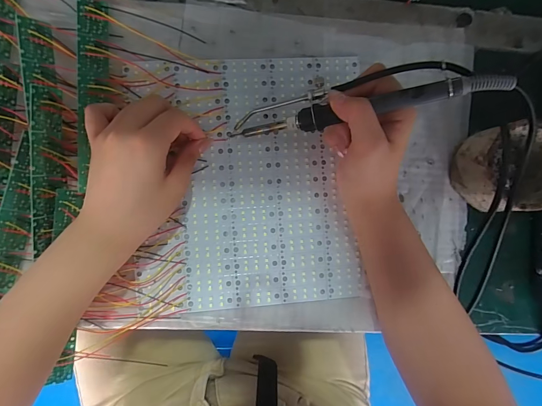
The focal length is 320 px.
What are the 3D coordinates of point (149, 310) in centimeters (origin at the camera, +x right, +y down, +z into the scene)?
(-11.5, 10.2, 29.5)

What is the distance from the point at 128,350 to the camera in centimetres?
45.1

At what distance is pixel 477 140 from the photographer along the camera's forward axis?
0.318 m

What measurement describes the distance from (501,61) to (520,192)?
0.451ft

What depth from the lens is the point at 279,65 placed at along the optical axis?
0.312 metres

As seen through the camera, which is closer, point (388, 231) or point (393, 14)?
point (388, 231)

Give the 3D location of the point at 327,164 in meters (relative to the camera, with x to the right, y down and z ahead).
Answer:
(0.056, -0.039, 0.320)

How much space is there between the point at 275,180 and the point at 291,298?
0.384 ft

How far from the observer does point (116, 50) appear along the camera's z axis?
286mm

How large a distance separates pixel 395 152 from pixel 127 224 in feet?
0.707

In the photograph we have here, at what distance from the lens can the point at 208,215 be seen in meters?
0.306

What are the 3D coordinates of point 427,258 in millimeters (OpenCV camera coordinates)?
(138, 49, 288)

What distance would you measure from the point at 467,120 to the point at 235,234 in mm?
268

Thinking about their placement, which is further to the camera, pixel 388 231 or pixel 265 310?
pixel 265 310

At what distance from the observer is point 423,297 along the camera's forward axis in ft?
0.909

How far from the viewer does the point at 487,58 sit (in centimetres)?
33.8

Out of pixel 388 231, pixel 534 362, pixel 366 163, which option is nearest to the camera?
pixel 366 163

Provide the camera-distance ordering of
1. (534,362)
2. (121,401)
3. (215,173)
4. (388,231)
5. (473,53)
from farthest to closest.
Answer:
(534,362), (121,401), (473,53), (215,173), (388,231)

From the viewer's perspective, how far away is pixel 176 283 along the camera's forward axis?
11.85 inches

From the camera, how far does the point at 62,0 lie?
286 mm

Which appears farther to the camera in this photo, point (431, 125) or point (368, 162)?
point (431, 125)

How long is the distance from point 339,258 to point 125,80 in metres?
0.269
